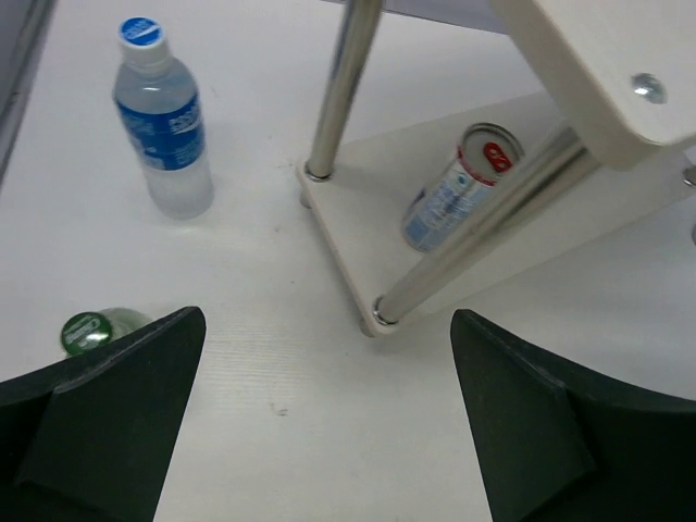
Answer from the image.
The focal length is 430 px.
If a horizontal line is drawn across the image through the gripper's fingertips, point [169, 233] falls above it.
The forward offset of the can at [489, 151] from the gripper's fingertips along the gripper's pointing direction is 17.6cm.
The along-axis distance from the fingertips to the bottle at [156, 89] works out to 20.3cm.
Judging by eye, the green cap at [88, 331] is 24.1cm from the camera.
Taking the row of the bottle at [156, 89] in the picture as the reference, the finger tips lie below it.
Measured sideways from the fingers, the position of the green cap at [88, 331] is 14.0cm to the left.
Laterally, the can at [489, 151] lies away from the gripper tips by 10.9cm to the right.
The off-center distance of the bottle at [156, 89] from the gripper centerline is 12.8cm to the left.
